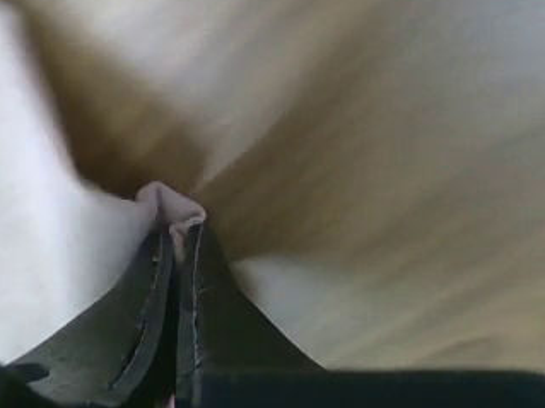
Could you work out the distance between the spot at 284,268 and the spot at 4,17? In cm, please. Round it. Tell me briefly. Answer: Approximately 8 cm.
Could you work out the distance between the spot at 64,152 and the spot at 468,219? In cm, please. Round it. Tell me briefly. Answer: Approximately 8 cm.
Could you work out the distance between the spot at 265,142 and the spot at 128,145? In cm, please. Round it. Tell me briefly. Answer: Approximately 3 cm.
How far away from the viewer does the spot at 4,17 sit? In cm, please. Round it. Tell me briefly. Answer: Estimated at 13 cm.
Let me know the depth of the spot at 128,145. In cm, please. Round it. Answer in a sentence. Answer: It's 14 cm away.
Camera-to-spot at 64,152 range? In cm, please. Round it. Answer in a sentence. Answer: The depth is 14 cm.
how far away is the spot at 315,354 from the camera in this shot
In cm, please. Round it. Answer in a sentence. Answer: Its depth is about 16 cm.
